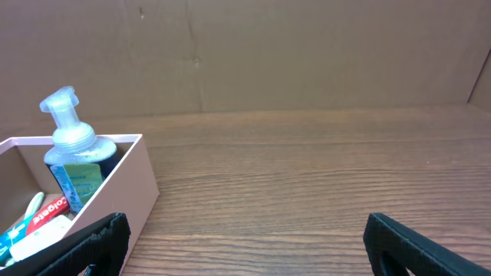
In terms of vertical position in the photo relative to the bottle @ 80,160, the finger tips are further down.
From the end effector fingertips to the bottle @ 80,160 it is 269 mm.
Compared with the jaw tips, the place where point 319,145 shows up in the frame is higher.
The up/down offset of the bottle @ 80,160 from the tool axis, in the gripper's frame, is 73 mm down.
